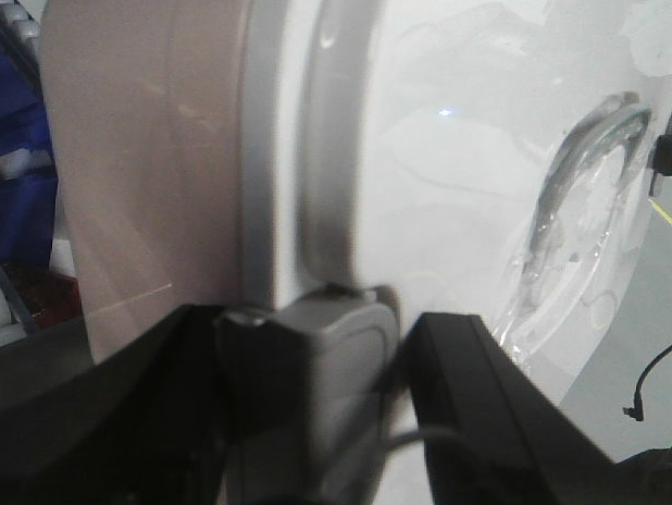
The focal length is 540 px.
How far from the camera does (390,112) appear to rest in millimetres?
87

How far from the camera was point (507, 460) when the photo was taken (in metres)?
0.069

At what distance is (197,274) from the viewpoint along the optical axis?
0.340 feet

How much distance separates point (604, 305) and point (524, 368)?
0.277 feet

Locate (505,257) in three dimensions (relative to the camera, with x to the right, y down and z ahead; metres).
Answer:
(0.048, 0.001, 0.154)

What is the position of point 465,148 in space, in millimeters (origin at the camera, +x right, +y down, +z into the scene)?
(27, -22, 111)

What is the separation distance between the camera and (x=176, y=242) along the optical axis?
0.104 metres

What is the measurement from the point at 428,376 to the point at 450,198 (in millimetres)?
39

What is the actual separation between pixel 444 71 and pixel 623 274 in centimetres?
24.1

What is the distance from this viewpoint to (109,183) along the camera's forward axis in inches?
4.39

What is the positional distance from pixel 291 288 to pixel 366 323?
1.5 centimetres

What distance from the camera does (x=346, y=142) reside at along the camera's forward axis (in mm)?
84

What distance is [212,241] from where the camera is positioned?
0.097 metres

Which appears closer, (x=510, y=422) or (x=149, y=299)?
(x=510, y=422)

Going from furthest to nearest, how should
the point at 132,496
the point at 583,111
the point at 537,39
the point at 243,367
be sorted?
the point at 583,111
the point at 537,39
the point at 243,367
the point at 132,496

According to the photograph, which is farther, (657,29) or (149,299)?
(657,29)

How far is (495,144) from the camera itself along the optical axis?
123 mm

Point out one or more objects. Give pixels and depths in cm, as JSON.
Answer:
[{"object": "grey latch", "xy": [339, 354], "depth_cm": 9.2}]
